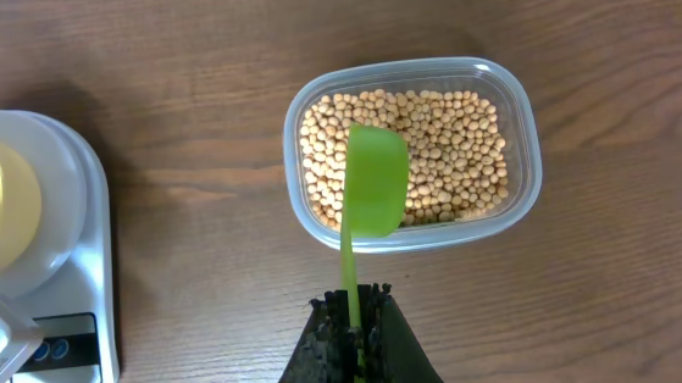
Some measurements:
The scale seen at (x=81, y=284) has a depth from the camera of 29.2 cm.
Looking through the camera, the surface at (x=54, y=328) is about 29.0 cm away.
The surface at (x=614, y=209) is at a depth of 31.7 cm.
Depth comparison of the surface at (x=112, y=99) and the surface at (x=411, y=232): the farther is the surface at (x=112, y=99).
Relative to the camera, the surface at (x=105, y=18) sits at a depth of 34.7 cm.
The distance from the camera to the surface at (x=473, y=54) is 33.7 cm.
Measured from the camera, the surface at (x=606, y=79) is 33.2 cm away.
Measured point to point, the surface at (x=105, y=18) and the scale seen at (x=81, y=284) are 22.8 cm apart.
